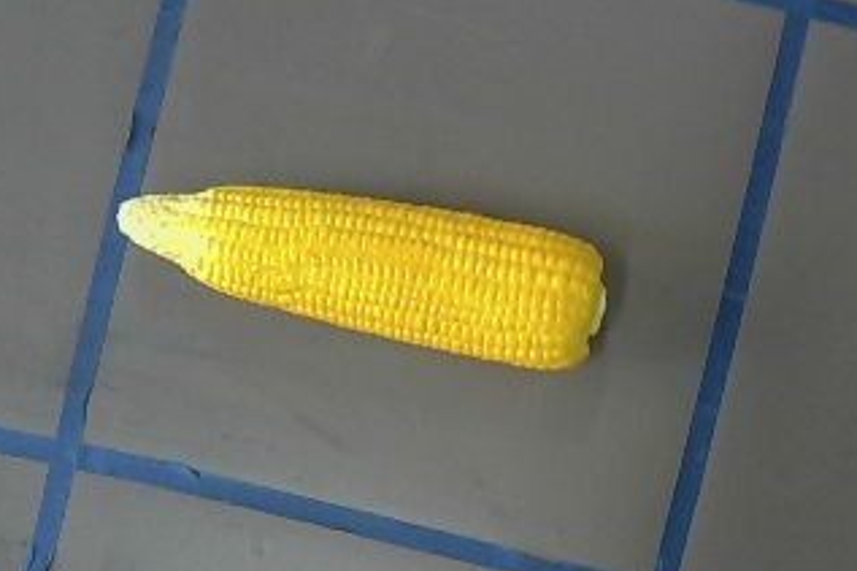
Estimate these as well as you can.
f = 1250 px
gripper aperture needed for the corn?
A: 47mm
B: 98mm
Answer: A: 47mm
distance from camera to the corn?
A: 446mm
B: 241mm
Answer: A: 446mm
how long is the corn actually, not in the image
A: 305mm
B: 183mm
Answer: B: 183mm
